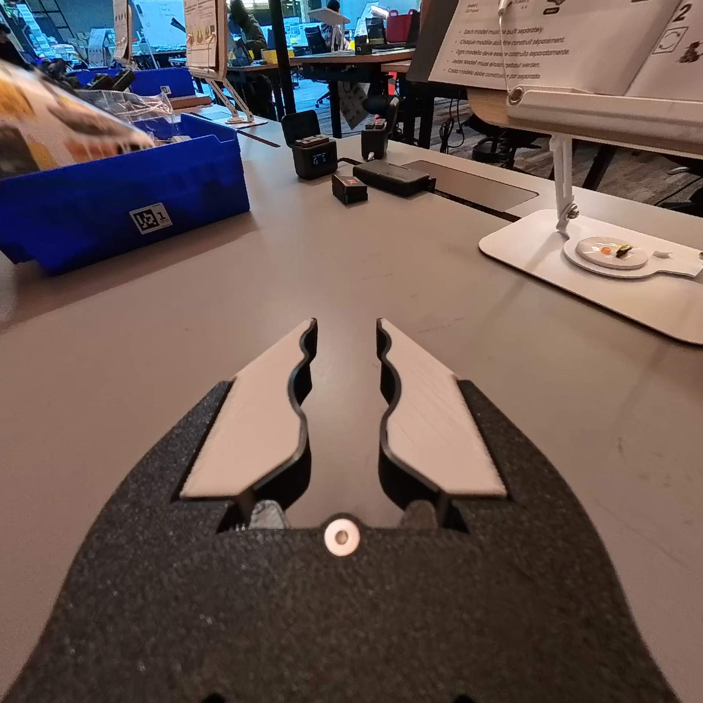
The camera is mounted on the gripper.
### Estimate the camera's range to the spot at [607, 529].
15.3 cm

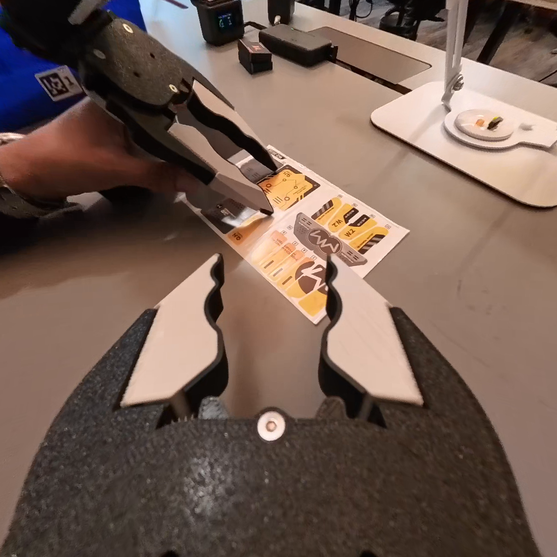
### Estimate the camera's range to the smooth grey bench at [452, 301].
18.1 cm

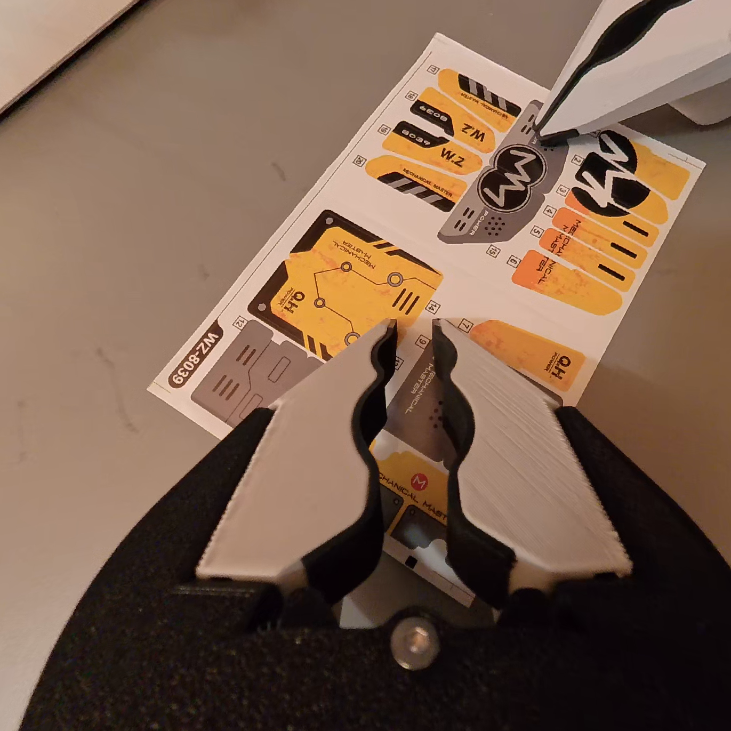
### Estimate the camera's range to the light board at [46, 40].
20.6 cm

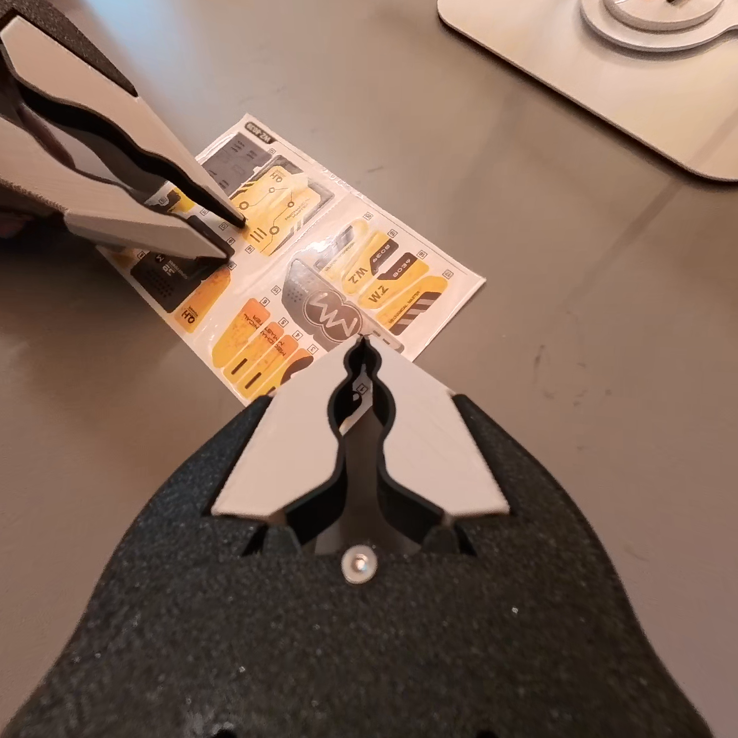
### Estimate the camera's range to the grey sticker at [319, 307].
16.4 cm

